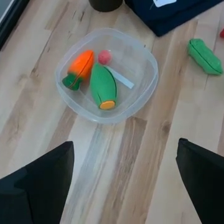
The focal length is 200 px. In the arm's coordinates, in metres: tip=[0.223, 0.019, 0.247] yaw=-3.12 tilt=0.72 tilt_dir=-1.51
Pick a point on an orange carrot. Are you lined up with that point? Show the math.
Orange carrot: at (79, 66)
Spot straight below the gripper: (116, 179)
Gap right in the image ~ -0.067 m
Gap up in the image ~ 0.201 m
Image right, in the arm's axes = (cos(yaw), sin(yaw)) = (cos(-3.12), sin(-3.12)) = (-1.000, -0.022)
Image up, in the arm's axes = (-sin(yaw), cos(yaw)) = (0.022, -1.000)
Move = gap right * image right + gap up * image up = -0.067 * (-1.000, -0.022) + 0.201 * (0.022, -1.000) = (0.071, -0.200) m
Target = tip + move = (0.223, 0.019) + (0.071, -0.200) = (0.294, -0.181) m
Distance to move = sqrt(0.071**2 + (-0.200)**2) = 0.212 m
Lined up (within 0.02 m)? 0.212 >= 0.02, so no
